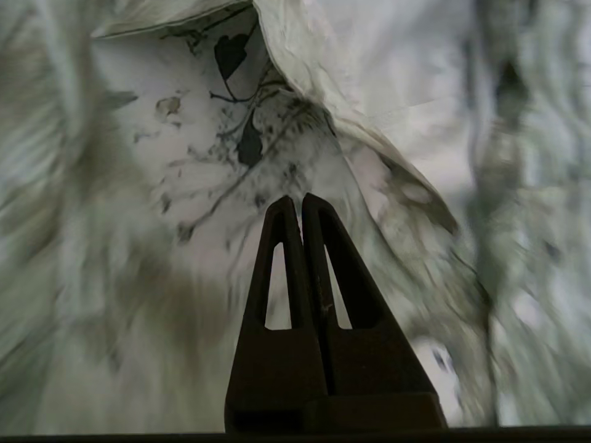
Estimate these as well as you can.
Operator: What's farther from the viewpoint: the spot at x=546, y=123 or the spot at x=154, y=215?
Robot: the spot at x=546, y=123
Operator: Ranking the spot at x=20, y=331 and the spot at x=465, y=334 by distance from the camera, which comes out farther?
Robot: the spot at x=465, y=334
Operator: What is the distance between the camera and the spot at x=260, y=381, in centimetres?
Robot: 7.3 centimeters
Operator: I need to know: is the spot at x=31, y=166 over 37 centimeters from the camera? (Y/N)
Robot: N
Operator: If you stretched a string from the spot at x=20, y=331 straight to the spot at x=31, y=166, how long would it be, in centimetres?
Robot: 6.4 centimeters
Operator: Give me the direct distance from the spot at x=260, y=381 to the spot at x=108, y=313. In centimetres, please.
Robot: 10.9 centimeters
